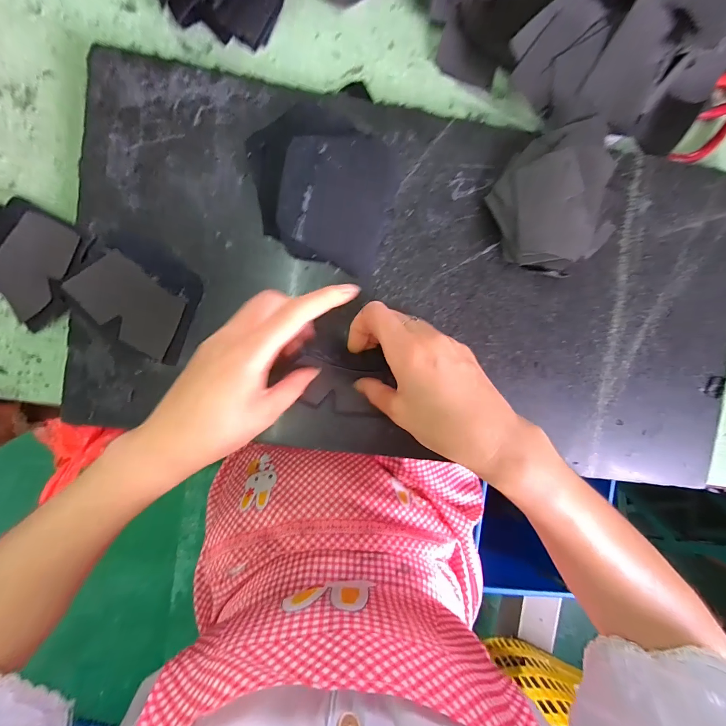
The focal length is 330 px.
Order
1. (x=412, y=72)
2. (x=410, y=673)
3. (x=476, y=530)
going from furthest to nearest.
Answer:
(x=476, y=530) > (x=412, y=72) > (x=410, y=673)

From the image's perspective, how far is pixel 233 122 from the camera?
267 mm

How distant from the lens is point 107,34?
27.8cm

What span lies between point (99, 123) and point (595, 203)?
406 mm

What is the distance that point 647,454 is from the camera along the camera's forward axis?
1.043 ft

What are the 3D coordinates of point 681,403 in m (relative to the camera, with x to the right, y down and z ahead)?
(0.302, 0.038, 0.316)

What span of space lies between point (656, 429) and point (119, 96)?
0.541 meters

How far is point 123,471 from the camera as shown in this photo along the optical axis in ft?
0.648

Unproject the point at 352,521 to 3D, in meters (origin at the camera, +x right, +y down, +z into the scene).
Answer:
(-0.011, 0.162, 0.340)

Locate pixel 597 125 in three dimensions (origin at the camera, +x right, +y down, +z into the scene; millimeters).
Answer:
(193, -196, 274)

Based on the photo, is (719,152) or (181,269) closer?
(181,269)

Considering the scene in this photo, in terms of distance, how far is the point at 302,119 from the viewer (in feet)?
0.852

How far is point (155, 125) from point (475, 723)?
17.38 inches

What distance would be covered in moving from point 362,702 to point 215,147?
38.1 cm

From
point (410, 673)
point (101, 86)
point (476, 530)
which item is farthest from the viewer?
point (476, 530)

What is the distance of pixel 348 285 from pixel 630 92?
282mm

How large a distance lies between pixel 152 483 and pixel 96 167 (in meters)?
0.248

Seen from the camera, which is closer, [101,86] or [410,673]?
[410,673]

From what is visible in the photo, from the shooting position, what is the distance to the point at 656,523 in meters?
1.095

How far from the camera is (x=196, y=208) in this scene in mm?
269

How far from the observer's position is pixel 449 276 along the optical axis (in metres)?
0.291

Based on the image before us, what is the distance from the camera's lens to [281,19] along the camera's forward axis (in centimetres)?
29.1

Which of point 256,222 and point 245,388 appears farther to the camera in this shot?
point 256,222
